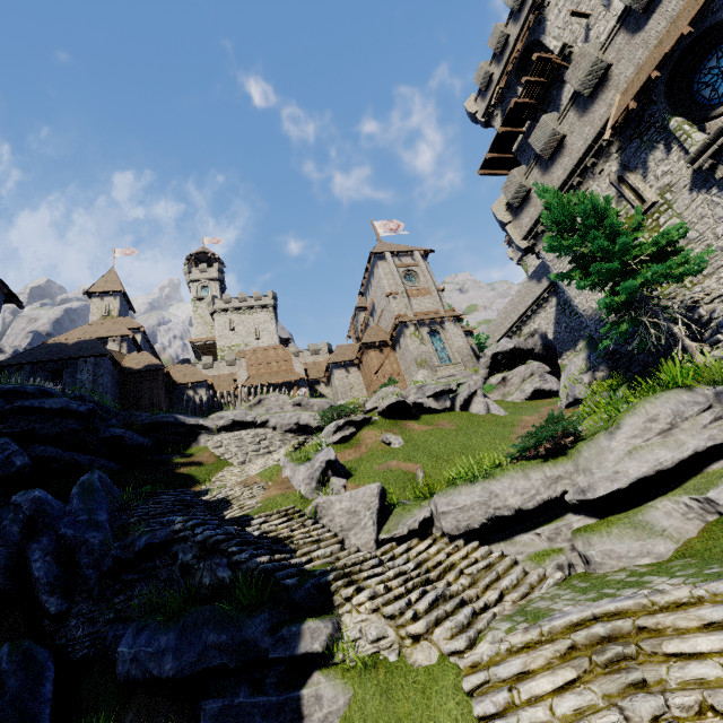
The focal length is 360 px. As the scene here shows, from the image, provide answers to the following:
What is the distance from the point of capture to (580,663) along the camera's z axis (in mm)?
4867

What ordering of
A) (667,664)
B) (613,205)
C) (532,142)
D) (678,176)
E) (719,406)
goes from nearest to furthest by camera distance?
(667,664) < (719,406) < (678,176) < (613,205) < (532,142)

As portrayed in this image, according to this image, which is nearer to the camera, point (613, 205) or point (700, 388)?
point (700, 388)

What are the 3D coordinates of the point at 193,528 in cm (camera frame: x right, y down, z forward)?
(-434, 431, 935)

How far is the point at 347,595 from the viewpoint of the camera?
7.31m

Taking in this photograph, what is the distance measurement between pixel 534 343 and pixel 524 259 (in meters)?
49.0

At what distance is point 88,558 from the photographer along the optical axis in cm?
1000

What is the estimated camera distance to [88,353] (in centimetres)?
2650

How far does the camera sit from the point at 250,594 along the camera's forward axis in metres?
7.41

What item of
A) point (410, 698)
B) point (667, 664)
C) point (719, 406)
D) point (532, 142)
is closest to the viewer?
point (667, 664)

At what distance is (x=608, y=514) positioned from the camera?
8375 mm

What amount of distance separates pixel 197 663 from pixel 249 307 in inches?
2365

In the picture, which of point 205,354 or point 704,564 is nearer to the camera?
point 704,564

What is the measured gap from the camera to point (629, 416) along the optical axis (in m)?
8.56

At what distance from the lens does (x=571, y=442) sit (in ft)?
31.8

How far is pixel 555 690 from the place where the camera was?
15.7 feet

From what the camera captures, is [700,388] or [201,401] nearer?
[700,388]

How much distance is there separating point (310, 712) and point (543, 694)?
3851 mm

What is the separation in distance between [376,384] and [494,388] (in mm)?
11177

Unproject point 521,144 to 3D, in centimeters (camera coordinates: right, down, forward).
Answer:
(1264, -1720, 2859)

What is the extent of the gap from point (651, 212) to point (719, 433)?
12.3 meters

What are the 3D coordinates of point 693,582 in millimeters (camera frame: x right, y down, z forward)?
(4926, 3281, 5371)

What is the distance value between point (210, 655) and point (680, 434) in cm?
1053
